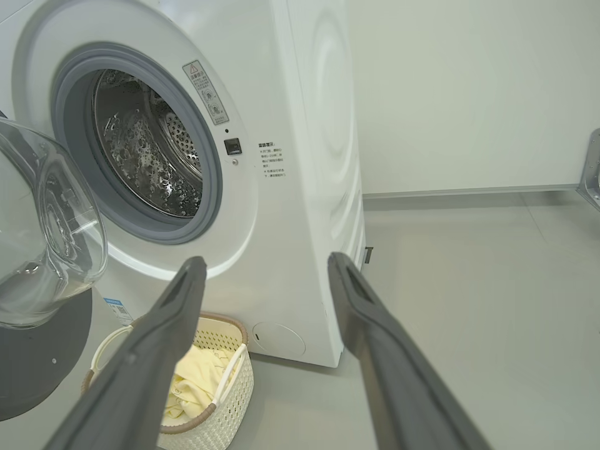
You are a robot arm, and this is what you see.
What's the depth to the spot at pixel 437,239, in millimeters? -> 939
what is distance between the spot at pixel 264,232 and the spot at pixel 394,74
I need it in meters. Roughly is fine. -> 0.68
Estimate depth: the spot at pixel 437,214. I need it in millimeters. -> 1061
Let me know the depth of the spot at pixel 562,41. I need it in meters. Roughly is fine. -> 0.77
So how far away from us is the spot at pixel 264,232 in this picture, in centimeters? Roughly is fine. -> 45
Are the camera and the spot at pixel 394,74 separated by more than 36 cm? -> yes
